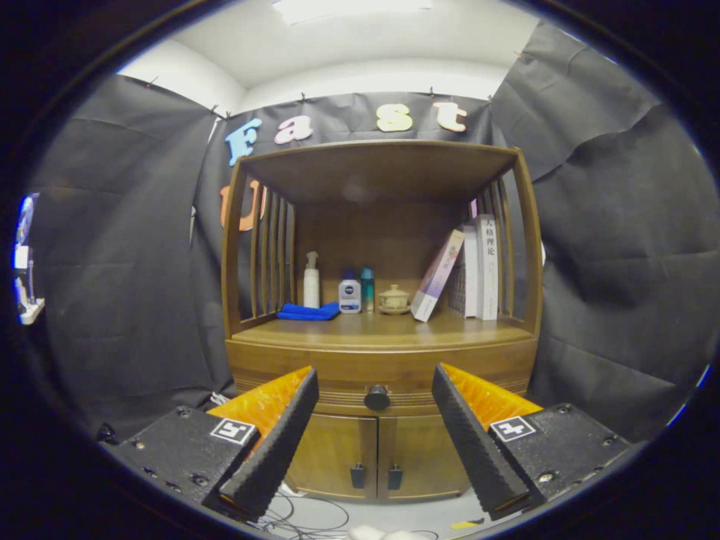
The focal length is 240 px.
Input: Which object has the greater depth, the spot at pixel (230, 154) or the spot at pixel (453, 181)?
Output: the spot at pixel (230, 154)
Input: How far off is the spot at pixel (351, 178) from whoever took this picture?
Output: about 0.538 metres
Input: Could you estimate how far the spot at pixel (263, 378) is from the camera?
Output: about 0.359 metres
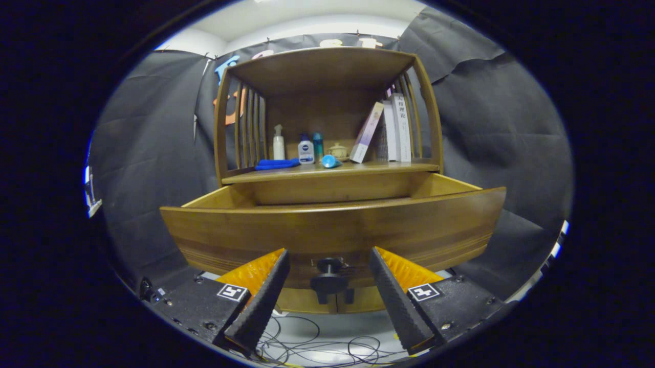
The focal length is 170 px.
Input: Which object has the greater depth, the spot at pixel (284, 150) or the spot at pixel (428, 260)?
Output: the spot at pixel (284, 150)
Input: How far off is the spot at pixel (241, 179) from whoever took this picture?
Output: about 0.357 metres
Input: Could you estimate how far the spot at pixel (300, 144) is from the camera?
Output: about 0.640 metres
